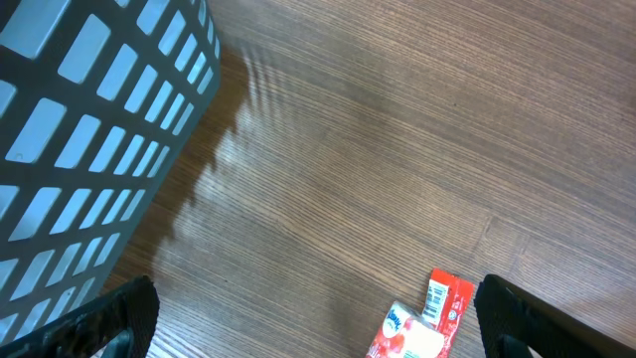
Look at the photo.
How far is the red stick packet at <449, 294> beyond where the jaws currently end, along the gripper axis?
Close to 13 cm.
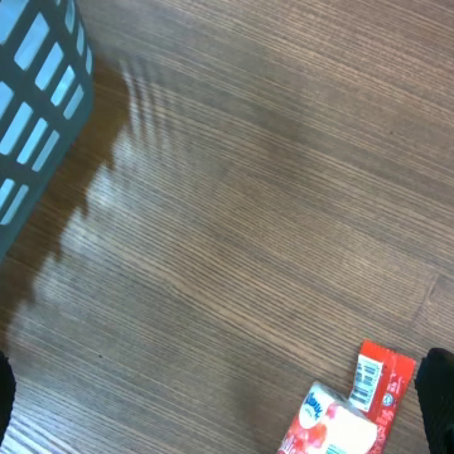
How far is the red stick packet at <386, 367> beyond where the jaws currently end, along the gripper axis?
Close to 13 cm.
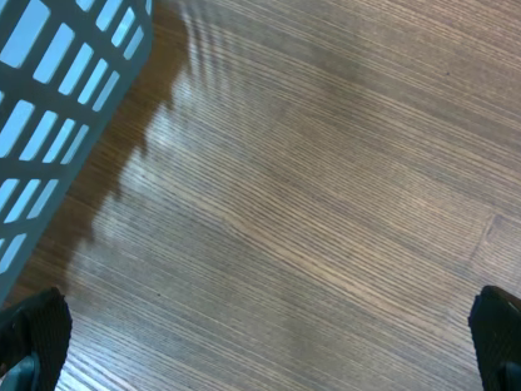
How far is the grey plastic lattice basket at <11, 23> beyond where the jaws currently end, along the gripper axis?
Close to 8 cm.
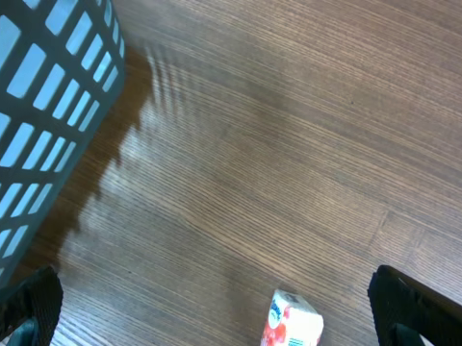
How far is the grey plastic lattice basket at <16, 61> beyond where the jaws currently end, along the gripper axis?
Close to 8 cm.
